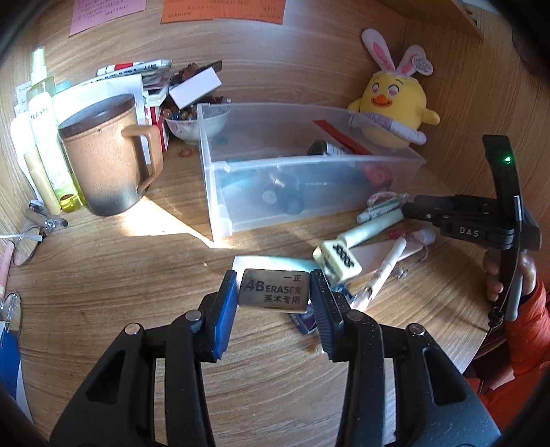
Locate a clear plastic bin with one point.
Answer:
[303, 159]

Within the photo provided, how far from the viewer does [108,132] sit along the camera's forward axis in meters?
0.126

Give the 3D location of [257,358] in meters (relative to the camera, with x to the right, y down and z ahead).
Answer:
(-0.012, 0.090, 0.121)

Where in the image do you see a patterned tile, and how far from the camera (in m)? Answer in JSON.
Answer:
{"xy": [339, 260], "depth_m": 0.154}

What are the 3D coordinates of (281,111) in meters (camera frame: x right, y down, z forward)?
(0.008, -0.156, 0.268)

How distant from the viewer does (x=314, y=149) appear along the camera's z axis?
234 mm

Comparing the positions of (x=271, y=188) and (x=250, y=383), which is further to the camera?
(x=271, y=188)

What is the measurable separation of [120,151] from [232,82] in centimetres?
25.6

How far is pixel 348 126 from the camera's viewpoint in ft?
1.053

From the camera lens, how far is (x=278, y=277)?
0.119 m

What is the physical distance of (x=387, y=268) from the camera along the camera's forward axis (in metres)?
0.159

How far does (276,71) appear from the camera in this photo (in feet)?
1.056

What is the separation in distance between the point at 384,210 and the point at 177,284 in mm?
221

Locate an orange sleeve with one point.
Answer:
(529, 309)

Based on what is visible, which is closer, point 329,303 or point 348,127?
point 329,303

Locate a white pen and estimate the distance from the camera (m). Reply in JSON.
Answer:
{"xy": [385, 272], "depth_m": 0.157}

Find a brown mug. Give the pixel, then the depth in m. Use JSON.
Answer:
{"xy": [107, 154], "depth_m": 0.138}

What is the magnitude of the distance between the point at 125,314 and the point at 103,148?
0.140 m

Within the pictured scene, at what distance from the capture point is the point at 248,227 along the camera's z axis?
19.2cm

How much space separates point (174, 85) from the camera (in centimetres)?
23.3

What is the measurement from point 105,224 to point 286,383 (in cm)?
22.9

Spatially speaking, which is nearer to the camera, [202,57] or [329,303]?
[329,303]
